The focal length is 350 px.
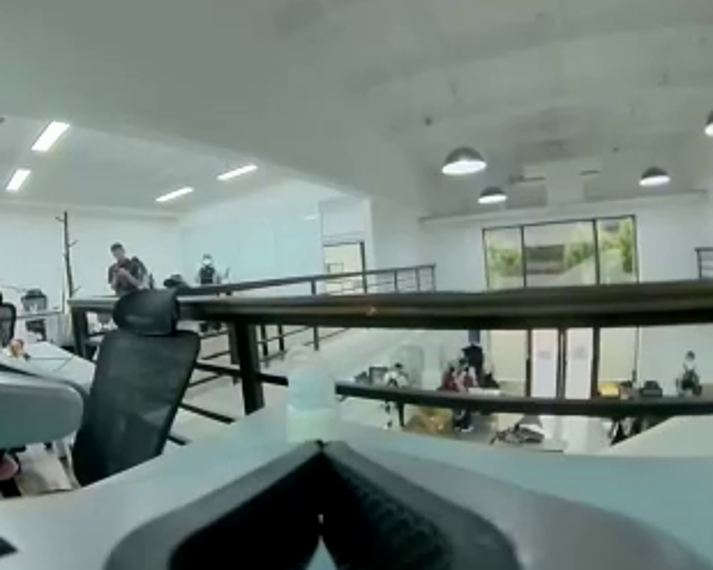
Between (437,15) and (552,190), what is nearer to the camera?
(437,15)

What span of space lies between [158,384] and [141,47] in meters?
2.362

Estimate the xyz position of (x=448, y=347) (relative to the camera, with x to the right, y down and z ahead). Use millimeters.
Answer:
(1841, 1245, 6814)

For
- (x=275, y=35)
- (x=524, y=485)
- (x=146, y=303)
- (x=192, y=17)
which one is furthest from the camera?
(x=275, y=35)

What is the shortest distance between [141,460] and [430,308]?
0.832 meters

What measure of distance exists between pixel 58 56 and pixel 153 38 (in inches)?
28.75

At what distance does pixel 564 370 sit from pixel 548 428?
5.483 feet

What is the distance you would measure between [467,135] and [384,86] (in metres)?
1.777

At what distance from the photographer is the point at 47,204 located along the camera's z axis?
12.763 feet

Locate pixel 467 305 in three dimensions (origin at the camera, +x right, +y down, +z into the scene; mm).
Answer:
(220, 42, 677)

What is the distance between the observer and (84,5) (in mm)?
1422

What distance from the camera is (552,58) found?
3.508 meters

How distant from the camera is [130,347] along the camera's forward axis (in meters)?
0.945

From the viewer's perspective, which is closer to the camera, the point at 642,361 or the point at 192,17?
the point at 192,17

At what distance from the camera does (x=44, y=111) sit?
141.6 centimetres

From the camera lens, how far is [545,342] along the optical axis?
636.3 cm

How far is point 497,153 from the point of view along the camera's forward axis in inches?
224.49

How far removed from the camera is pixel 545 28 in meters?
3.056

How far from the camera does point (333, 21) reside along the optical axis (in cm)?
303.1

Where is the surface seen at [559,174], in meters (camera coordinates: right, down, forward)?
(3.473, -1.834, 5.326)

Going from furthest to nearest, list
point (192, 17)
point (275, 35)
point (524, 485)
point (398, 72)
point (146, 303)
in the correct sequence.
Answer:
point (398, 72) > point (275, 35) > point (192, 17) > point (146, 303) > point (524, 485)

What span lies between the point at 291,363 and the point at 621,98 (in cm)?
592.2

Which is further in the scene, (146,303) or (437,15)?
(437,15)
